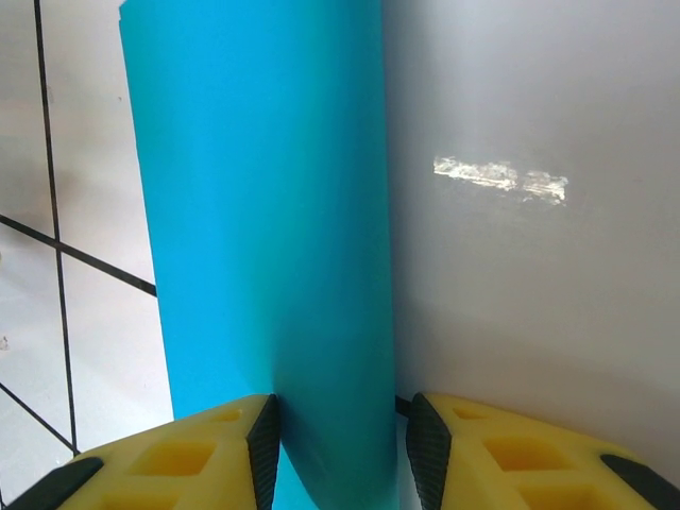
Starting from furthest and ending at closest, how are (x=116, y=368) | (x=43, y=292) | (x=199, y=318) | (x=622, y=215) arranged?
(x=43, y=292) → (x=116, y=368) → (x=199, y=318) → (x=622, y=215)

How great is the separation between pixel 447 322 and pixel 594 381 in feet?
0.09

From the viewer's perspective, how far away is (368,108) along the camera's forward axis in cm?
7.0

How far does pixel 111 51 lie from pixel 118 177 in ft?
0.12

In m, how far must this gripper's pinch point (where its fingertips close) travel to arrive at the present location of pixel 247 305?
0.03

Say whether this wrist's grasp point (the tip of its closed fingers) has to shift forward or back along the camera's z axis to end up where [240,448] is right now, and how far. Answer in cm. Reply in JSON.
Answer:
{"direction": "back", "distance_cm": 2.6}

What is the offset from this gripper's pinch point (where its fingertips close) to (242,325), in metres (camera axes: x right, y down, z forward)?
(-0.025, -0.019, 0.004)

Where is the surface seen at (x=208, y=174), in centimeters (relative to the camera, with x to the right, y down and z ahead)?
(-3.0, -1.9, 9.5)

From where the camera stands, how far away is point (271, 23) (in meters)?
0.07

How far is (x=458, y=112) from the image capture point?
75 mm

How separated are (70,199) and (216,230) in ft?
0.30

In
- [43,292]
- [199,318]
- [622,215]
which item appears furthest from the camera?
[43,292]

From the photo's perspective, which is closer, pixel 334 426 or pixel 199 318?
pixel 334 426

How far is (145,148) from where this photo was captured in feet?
0.38

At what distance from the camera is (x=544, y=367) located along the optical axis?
76 millimetres

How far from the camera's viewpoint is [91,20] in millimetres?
125

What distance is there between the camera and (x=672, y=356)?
0.215ft

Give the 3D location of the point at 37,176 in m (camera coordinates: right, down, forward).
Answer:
(-0.117, -0.032, 0.162)

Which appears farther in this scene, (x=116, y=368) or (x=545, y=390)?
(x=116, y=368)

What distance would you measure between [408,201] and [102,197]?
0.362 feet

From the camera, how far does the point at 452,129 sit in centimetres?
7.7

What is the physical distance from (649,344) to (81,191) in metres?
0.17

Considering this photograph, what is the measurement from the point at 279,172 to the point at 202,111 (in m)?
0.03

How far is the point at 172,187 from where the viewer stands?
0.11 m

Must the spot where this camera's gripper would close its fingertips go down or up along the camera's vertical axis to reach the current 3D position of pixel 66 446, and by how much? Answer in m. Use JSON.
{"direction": "down", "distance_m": 0.055}

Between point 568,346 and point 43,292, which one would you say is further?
point 43,292

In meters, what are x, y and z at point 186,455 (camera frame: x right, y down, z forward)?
(-0.026, 0.034, 0.071)
